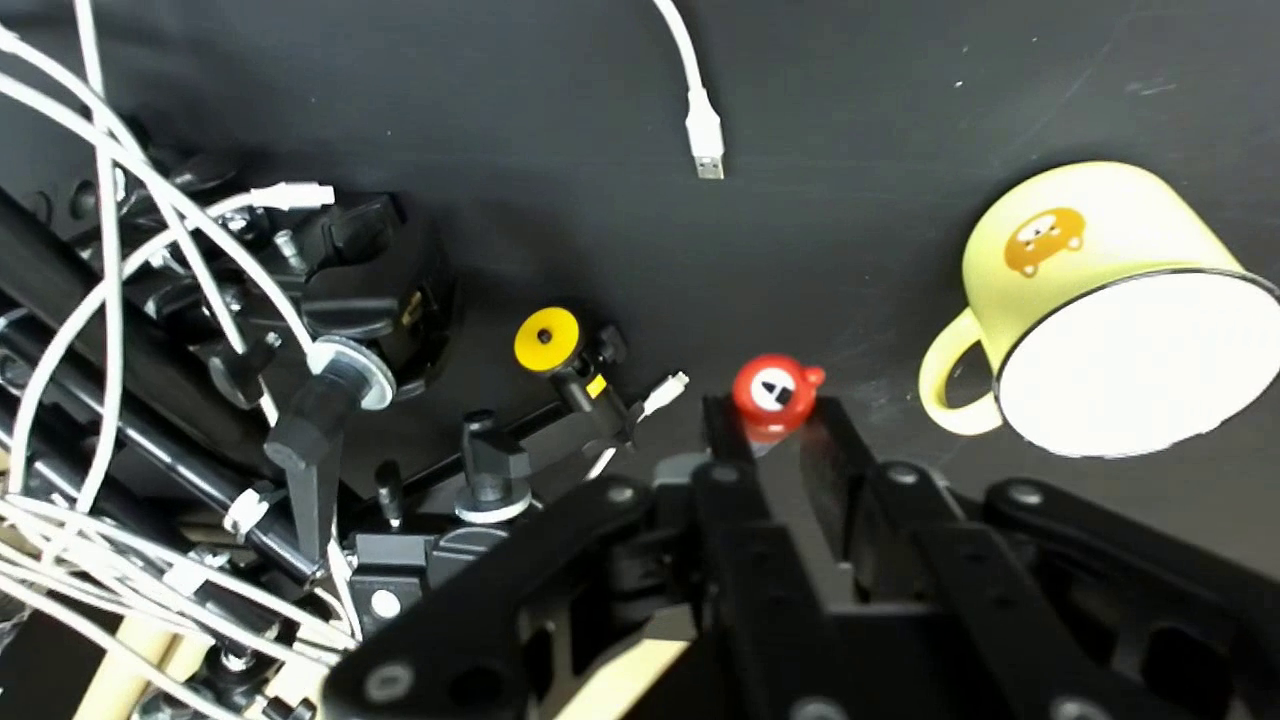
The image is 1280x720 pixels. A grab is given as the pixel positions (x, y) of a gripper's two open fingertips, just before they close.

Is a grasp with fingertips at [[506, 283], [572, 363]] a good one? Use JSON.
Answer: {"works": true}

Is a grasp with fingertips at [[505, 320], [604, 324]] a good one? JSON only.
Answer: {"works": true}

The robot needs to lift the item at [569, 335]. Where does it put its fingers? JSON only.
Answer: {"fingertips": [[486, 319], [624, 327]]}

